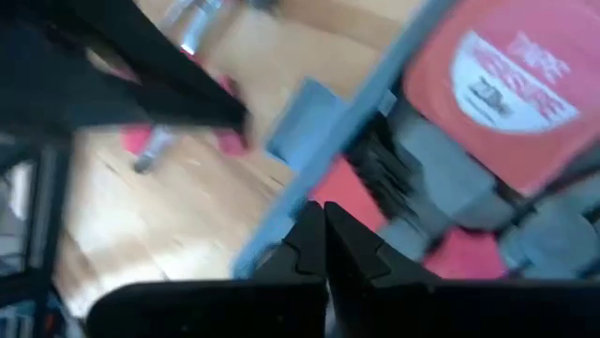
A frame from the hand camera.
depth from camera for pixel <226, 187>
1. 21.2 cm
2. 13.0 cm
1.
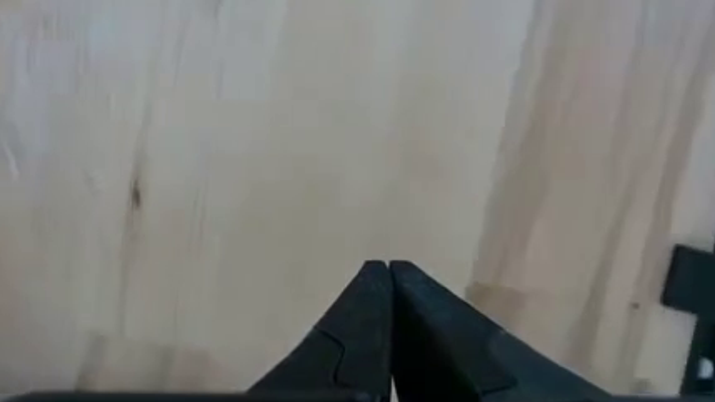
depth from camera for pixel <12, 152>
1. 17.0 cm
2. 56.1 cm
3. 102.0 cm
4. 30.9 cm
1.
